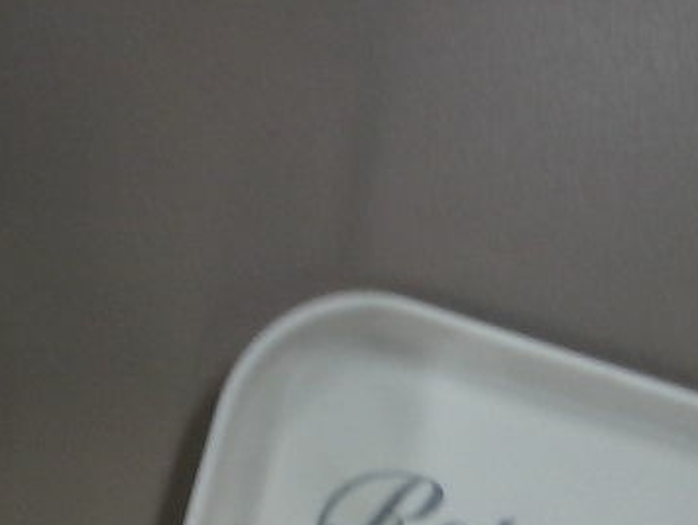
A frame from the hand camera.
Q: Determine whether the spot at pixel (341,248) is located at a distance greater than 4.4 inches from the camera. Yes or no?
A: yes
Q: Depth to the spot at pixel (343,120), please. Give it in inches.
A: 8.8 inches
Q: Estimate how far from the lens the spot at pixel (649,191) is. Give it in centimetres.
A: 23.5 centimetres
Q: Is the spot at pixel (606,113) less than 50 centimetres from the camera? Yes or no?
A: yes
